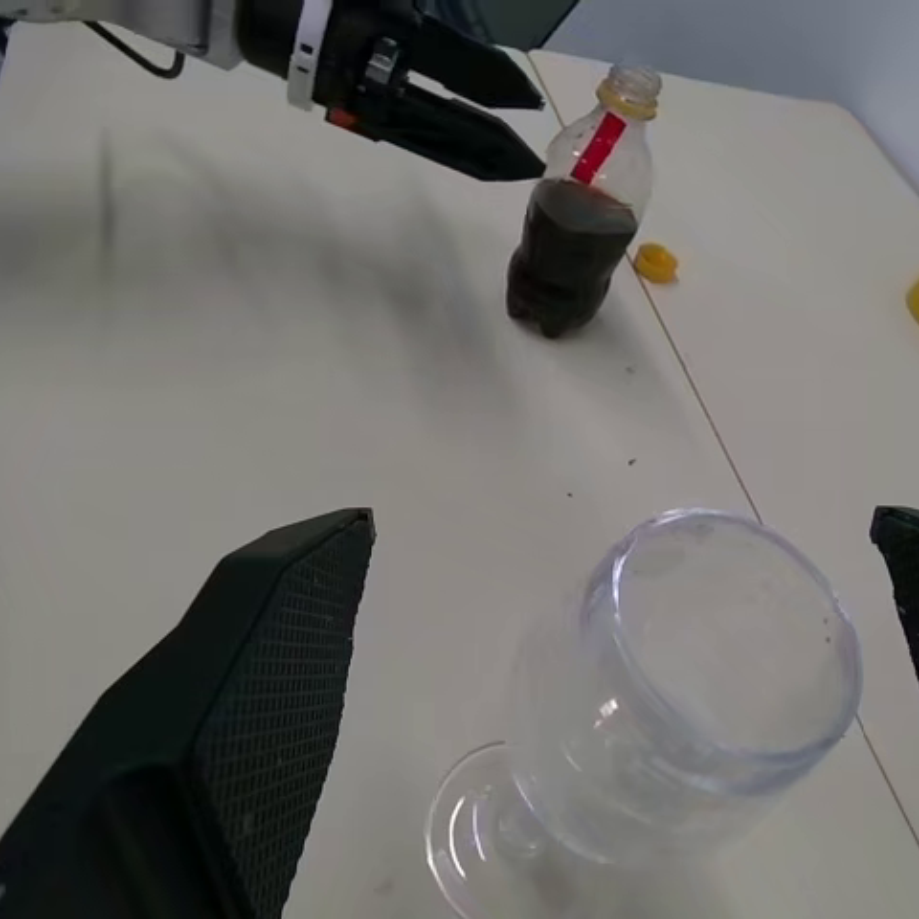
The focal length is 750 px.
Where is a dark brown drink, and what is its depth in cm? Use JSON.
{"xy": [581, 230], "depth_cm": 40.7}
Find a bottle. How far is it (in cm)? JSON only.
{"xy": [592, 192], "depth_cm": 39.7}
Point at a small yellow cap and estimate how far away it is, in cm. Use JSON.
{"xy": [657, 263], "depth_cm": 52.9}
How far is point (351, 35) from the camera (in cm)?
32.7
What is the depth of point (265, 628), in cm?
6.8
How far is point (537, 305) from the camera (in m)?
0.45
